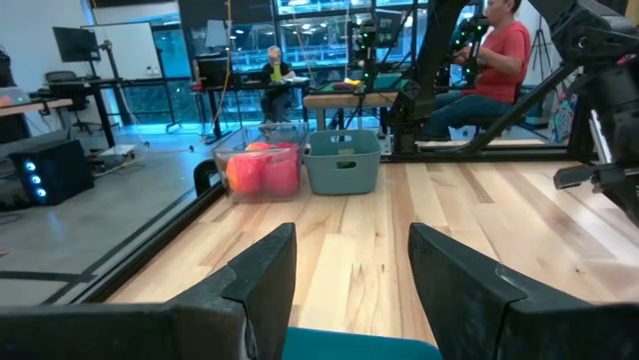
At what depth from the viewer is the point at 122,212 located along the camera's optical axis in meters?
2.628

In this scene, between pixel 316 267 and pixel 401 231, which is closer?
pixel 316 267

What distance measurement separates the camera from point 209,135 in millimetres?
4795

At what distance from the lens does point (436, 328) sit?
86 mm

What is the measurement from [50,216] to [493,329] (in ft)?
11.458

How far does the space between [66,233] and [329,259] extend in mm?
2737

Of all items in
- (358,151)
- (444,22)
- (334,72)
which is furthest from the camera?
(334,72)

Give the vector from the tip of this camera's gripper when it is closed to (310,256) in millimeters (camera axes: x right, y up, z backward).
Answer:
(-27, -75, -310)

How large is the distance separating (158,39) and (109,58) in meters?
1.158

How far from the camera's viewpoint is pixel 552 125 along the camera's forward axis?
140.97 inches

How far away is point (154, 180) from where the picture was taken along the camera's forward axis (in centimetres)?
331.2

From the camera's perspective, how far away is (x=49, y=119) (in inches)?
128.41

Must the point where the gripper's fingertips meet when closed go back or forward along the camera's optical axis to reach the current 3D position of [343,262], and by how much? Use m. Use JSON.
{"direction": "forward", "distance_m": 0.294}

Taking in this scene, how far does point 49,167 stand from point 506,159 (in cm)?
352.6

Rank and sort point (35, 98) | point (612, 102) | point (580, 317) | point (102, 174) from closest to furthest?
point (580, 317) < point (612, 102) < point (35, 98) < point (102, 174)

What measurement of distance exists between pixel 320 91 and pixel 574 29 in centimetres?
182.0

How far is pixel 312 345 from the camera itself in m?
0.213

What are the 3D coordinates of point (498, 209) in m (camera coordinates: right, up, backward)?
(0.276, -0.041, -0.505)

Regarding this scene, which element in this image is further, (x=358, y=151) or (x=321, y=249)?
(x=358, y=151)

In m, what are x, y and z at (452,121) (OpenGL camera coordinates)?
(0.850, 0.404, -2.112)

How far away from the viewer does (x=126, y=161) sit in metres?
3.822

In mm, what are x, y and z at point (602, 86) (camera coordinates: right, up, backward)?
(348, 120, -398)

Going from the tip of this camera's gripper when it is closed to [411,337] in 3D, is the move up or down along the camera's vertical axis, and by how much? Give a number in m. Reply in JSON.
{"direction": "down", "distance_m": 0.119}

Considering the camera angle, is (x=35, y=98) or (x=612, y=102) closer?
(x=612, y=102)

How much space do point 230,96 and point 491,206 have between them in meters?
4.415

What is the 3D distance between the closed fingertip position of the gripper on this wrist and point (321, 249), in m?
0.331

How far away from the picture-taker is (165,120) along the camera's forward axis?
500.4 centimetres
